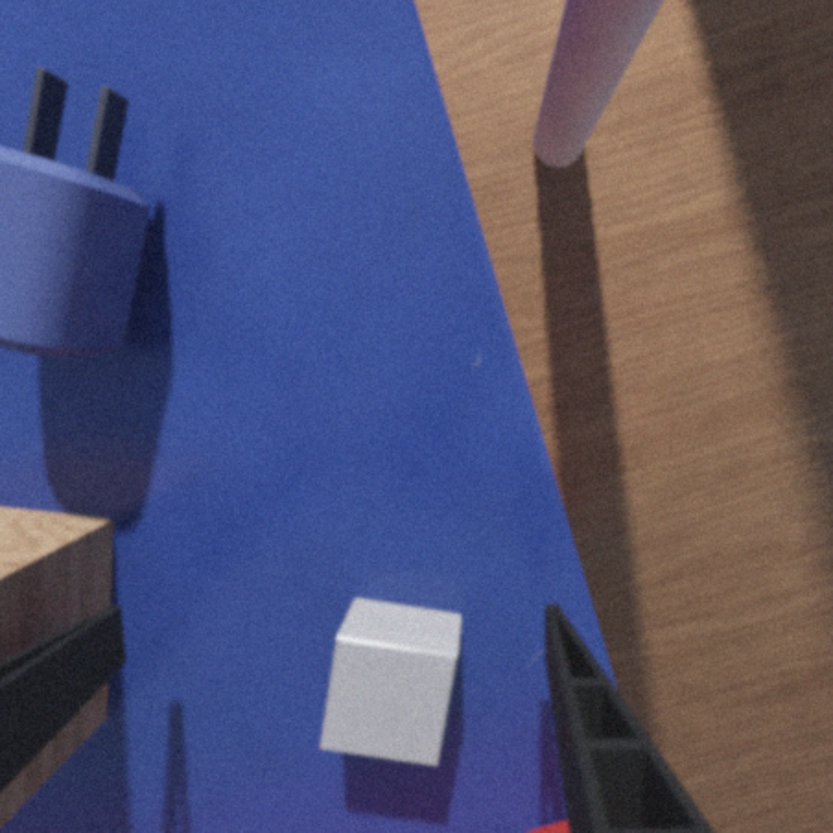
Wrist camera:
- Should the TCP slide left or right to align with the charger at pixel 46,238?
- Left.
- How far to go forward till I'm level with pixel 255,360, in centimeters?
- 2.1 centimeters.
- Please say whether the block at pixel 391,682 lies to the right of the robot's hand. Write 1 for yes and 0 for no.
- 1
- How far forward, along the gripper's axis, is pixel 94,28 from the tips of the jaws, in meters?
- 0.021 meters.
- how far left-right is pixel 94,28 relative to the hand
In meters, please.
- 0.054 meters to the left.
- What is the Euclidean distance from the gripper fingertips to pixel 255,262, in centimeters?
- 8.7 centimeters.
